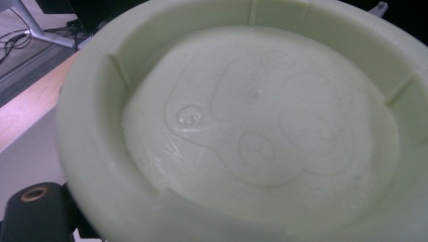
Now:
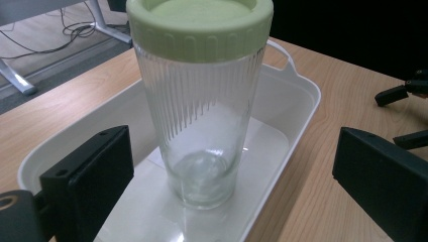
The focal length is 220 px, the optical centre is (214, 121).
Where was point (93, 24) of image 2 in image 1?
[28, 32]
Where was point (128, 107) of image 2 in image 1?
[24, 156]
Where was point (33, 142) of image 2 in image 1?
out of view
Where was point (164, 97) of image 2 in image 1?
out of view
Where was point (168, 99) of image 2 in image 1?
out of view
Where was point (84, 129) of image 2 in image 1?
out of view
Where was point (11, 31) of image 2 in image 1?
out of view
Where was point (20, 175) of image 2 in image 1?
out of view
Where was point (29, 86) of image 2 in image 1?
out of view
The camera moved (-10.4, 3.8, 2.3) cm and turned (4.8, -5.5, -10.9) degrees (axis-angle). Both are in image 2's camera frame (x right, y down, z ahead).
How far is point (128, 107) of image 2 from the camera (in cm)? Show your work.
In image 1: (24, 156)
Lens distortion: small
With the camera's turn undone = (24, 156) rotated by (-4.8, 5.5, 10.9) degrees = (52, 139)
Parallax in x = 52 − 128 = -76 px
Pixels from centre = 52 − 214 = -162 px
Depth = (focal length × move right − pixels from centre × move ahead) ÷ parallax = (220 × (-10.4) − (-162) × 2.3) ÷ (-76) = (-2288 − (-372.6)) ÷ (-76) = -1915.4 ÷ (-76) = 25.2 cm
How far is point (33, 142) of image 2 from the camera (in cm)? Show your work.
In image 1: out of view, so can't triangulate
Estimated depth ≈ 30.5 cm
